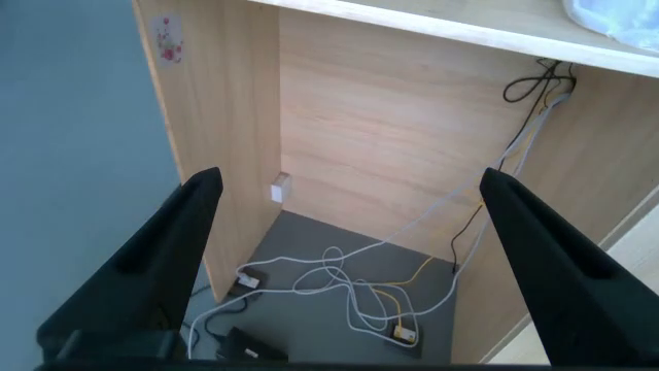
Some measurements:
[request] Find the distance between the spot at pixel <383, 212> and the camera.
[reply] around 125.7 centimetres
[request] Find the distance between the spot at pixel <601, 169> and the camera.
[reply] around 57.7 centimetres
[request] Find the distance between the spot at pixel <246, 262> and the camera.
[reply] around 123.5 centimetres
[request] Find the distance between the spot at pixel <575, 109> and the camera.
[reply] around 72.5 centimetres
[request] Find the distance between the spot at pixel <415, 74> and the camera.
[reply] around 90.7 centimetres
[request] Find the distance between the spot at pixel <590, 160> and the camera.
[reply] around 61.5 centimetres
